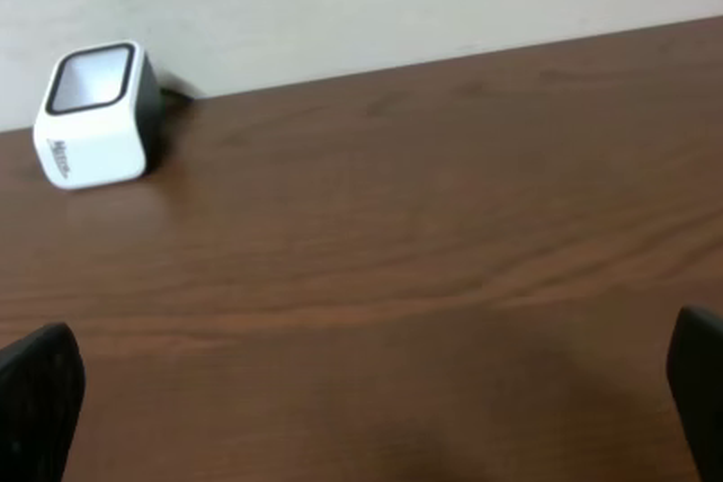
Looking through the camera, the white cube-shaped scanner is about 18.5 in away.
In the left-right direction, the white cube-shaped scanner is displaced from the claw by 8.4 in to the left.
